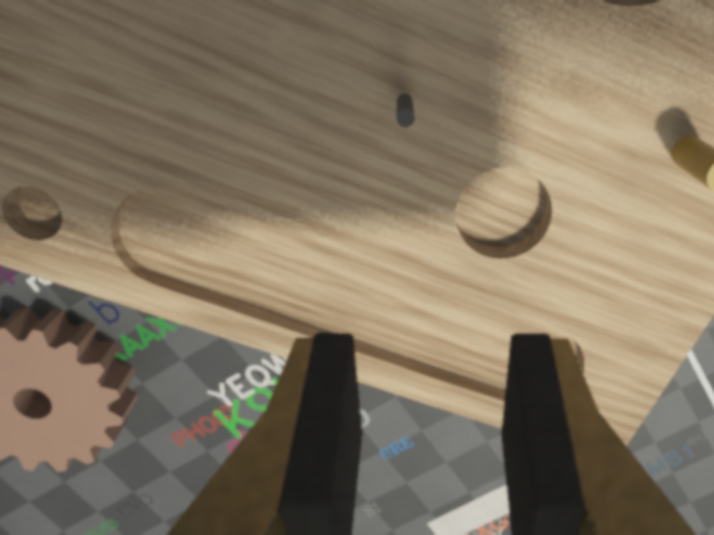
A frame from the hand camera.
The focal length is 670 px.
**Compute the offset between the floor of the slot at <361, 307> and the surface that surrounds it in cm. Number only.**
0.6

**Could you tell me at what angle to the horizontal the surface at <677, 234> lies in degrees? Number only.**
0

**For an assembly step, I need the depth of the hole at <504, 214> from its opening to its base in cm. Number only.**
0.8

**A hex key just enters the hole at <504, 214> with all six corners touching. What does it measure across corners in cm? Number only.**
2.6

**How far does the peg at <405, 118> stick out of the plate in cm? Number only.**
1.9

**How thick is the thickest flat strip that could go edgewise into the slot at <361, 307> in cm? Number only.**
2.9

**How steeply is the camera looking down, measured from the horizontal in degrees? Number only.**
65

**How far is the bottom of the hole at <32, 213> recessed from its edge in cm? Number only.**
0.9

